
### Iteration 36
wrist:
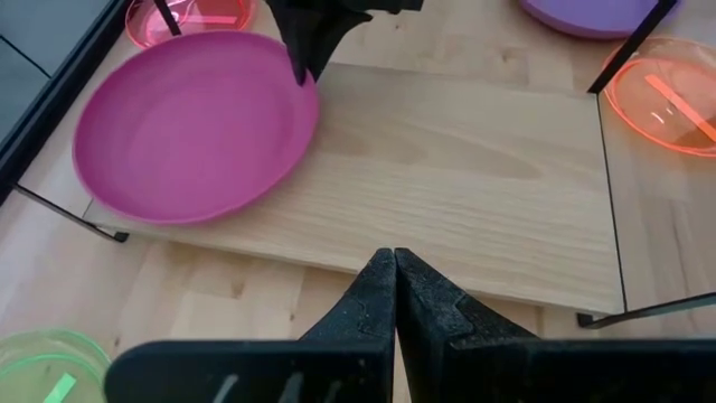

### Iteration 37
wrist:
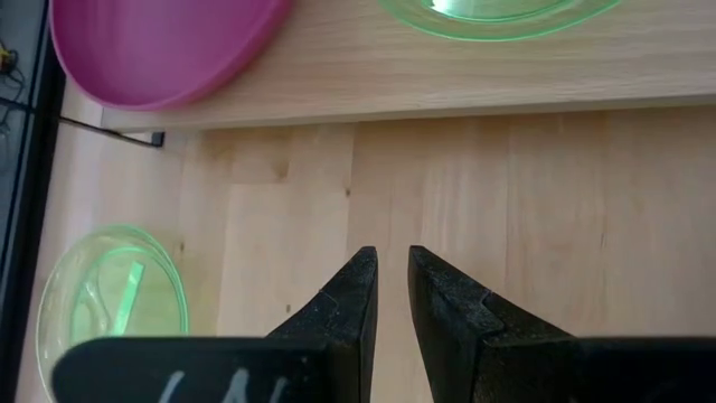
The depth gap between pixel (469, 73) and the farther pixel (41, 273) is 15.0 cm.
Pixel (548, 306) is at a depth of 18.5 cm.
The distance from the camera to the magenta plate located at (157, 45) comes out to 23.0 cm.
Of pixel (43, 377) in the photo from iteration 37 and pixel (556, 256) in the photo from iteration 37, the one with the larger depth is pixel (43, 377) in the photo from iteration 37.
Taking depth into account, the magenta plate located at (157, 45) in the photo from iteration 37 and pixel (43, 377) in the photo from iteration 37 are 29.2 cm apart.
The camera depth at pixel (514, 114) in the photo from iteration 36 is 31.2 cm.
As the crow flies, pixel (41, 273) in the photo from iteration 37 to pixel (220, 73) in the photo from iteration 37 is 28.1 cm.
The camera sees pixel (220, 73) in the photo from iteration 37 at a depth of 19.0 cm.
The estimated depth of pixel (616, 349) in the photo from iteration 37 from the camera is 3.5 cm.
